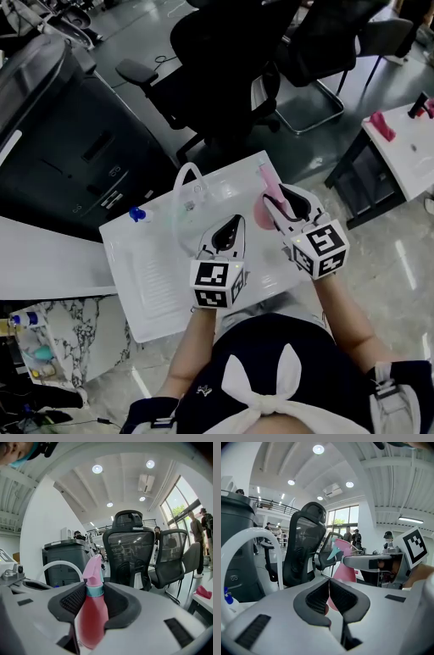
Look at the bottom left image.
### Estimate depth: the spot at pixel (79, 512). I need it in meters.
~4.850 m

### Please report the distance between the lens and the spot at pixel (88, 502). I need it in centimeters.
~423.4 cm

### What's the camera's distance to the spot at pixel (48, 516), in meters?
~1.238 m

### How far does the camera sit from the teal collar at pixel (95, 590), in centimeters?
~9.0 cm

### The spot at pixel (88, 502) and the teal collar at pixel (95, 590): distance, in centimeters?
~573.9 cm

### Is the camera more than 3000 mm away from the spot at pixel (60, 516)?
no

